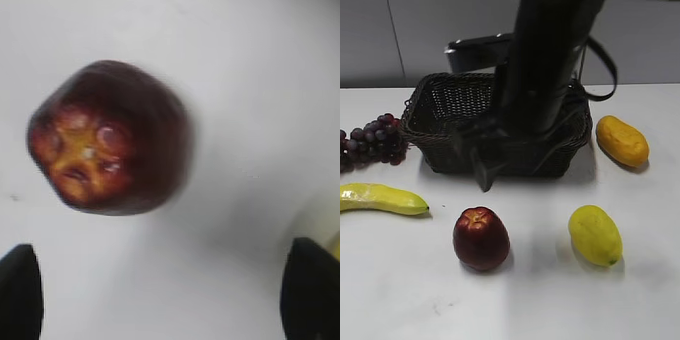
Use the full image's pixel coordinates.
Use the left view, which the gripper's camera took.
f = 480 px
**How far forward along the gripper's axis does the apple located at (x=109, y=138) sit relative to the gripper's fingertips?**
7.8 centimeters

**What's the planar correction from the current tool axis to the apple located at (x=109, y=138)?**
1.9 centimeters to the left and 1.1 centimeters up

